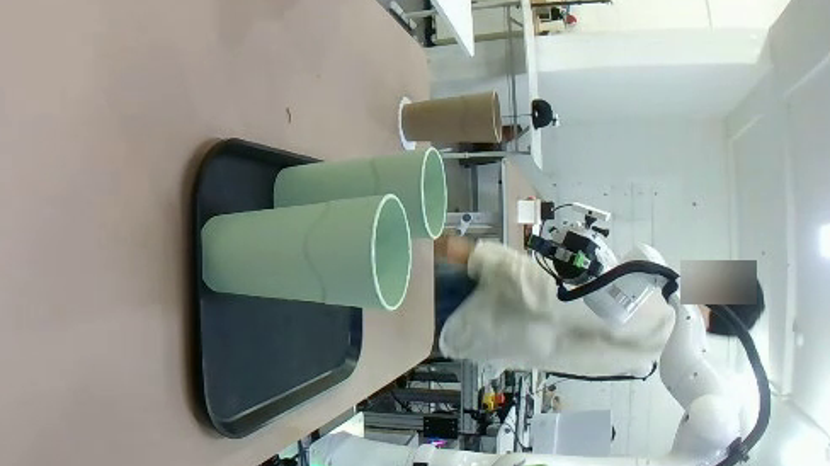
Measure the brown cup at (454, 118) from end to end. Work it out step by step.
Physical size ≈ 16.4 cm
Opposite edges: (401, 120), (500, 117)
Apparent size = √((500 − 401)² + (120 − 117)²) = 99 px
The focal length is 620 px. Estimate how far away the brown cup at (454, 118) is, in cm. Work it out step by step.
Distance = focal length × physical size / apparent size = 620 × 16.4 / 99 = 102.7 cm
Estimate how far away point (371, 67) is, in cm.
87.1
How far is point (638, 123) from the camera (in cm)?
358.6
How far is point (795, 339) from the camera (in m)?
2.778
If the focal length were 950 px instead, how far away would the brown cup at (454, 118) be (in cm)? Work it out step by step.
Distance = focal length × physical size / apparent size = 950 × 16.4 / 99 = 157.4 cm
